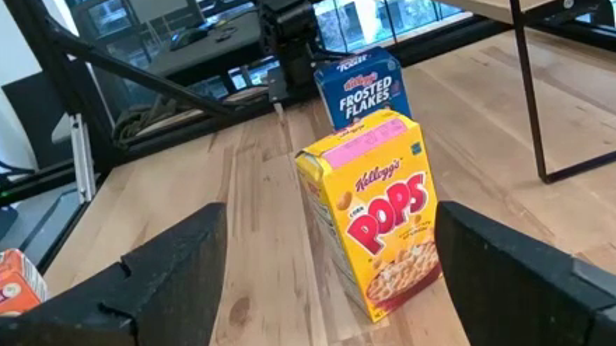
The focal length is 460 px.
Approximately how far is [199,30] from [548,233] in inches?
46.44

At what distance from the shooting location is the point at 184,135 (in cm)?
76.8

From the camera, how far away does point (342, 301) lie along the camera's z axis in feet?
1.131

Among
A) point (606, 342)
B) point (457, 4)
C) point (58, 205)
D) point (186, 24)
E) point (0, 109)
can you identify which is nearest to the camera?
point (606, 342)

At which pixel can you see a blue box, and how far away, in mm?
[363,93], 418 mm

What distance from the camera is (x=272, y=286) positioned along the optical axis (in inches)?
15.07

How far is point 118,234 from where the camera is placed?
0.552 m

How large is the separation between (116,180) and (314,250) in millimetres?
443

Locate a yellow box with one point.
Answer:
[382, 219]

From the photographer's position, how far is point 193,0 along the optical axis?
5.595ft

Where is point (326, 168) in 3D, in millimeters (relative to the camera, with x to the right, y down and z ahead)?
(11, -3, 264)

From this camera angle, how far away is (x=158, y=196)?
0.610 metres

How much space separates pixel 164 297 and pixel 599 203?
0.365 m

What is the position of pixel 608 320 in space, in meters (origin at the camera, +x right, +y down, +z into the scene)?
(0.037, 0.018, 0.058)

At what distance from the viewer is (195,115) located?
2.679 ft

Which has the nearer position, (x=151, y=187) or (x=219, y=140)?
(x=151, y=187)

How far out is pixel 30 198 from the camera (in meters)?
0.793

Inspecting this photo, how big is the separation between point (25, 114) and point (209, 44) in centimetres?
274.5
